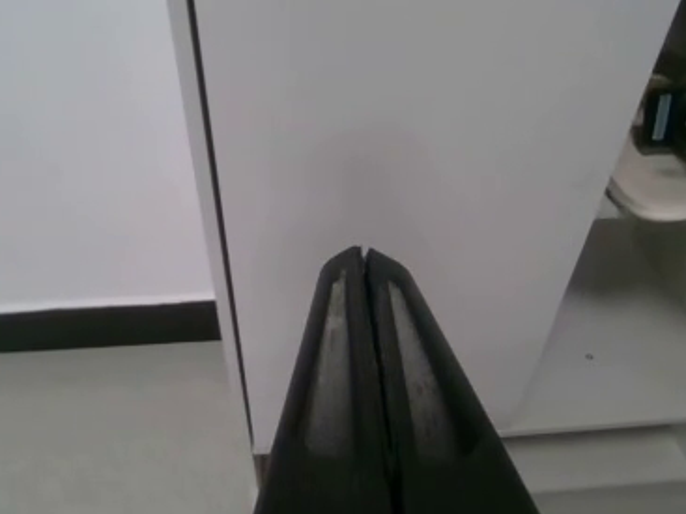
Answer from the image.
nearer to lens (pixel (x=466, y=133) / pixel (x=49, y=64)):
pixel (x=466, y=133)
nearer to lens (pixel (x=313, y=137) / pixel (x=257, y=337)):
pixel (x=313, y=137)
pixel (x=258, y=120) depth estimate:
27.8 cm
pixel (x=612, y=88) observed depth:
29.5 cm
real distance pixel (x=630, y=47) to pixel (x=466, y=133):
7.9 cm
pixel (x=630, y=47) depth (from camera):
28.2 cm
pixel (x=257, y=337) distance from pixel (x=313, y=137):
13.8 cm
